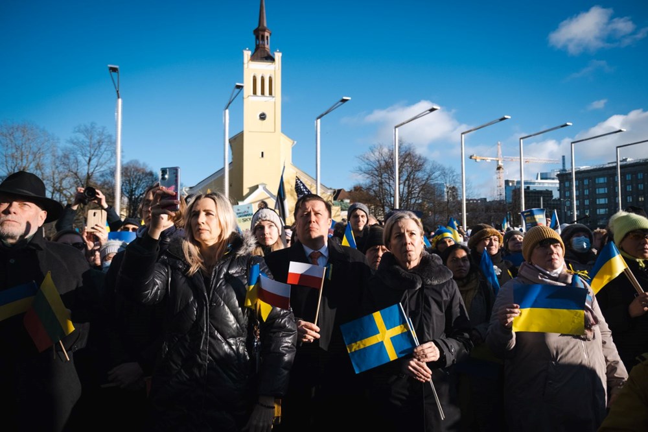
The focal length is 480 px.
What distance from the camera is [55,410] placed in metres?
3.25

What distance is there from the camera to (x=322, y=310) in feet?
13.0

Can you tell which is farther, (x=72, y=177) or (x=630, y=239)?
(x=72, y=177)

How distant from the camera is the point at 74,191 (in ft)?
96.7

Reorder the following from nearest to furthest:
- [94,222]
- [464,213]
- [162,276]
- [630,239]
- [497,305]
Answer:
1. [162,276]
2. [497,305]
3. [630,239]
4. [94,222]
5. [464,213]

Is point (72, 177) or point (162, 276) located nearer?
point (162, 276)

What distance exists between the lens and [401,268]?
3.63m

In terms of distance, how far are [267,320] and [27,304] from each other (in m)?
1.65

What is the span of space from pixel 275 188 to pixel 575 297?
57.5 m

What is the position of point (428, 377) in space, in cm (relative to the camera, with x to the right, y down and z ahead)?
(73, 113, 334)

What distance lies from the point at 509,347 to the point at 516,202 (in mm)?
67174

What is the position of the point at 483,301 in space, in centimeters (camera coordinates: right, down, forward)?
(155, 83, 461)

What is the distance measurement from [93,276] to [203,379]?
1.55 m

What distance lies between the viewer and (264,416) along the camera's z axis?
9.77 feet

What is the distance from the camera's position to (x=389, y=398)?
347 cm

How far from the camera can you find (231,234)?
131 inches

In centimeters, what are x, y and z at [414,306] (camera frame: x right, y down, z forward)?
(68, 68, 357)

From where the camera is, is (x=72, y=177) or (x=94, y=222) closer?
(x=94, y=222)

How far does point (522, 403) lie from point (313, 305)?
1.77 m

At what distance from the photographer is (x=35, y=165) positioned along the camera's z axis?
91.4ft

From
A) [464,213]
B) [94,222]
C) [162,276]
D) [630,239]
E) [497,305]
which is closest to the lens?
[162,276]

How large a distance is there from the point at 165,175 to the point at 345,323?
92.3 inches

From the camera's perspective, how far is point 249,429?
2.96m
